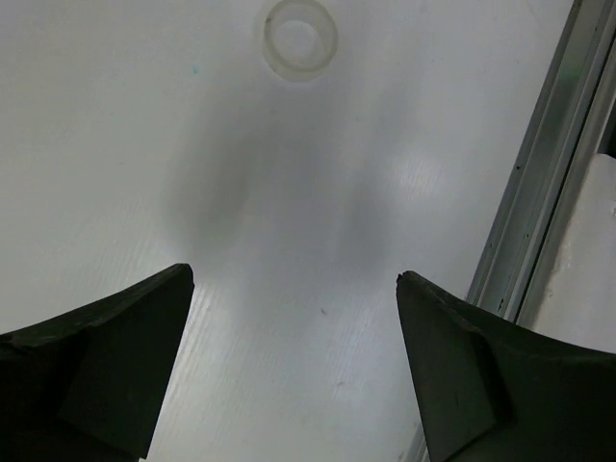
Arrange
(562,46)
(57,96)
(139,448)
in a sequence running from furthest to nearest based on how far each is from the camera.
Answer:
1. (562,46)
2. (57,96)
3. (139,448)

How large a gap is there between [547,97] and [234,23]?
0.841 ft

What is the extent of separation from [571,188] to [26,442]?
38.3cm

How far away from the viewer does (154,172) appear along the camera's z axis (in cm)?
25.6

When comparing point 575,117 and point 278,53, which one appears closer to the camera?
point 278,53

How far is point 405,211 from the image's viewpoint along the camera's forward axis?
29.1 centimetres

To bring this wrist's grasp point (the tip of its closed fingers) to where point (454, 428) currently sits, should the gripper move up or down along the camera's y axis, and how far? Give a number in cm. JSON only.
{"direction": "down", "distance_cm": 3.0}

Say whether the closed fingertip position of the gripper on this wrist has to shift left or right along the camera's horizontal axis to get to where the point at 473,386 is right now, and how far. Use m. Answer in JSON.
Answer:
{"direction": "right", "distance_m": 0.042}

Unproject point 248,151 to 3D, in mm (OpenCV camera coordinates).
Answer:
(-42, -59, 267)

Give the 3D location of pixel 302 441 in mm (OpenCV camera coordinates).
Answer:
(-4, 158, 287)

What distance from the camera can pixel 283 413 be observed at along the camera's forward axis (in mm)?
282

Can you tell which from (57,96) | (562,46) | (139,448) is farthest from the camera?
(562,46)

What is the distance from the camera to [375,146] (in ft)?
0.932

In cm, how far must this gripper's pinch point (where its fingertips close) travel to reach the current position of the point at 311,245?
13.0

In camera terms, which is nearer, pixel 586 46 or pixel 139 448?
pixel 139 448

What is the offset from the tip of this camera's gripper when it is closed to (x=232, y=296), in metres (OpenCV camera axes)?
(-0.048, 0.028, 0.121)

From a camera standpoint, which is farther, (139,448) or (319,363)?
(319,363)

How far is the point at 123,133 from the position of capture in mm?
251

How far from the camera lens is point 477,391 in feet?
0.258

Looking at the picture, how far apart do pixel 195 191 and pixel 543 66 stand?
29.5 cm

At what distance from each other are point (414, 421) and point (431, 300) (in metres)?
0.241

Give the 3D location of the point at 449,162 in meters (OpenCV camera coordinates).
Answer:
(0.111, -0.057, 0.296)

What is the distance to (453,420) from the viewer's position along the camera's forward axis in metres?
0.091

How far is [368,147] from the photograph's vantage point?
0.283 meters

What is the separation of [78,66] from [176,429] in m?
0.257

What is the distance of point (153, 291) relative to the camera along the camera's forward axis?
115mm

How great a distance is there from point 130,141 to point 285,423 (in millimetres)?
230
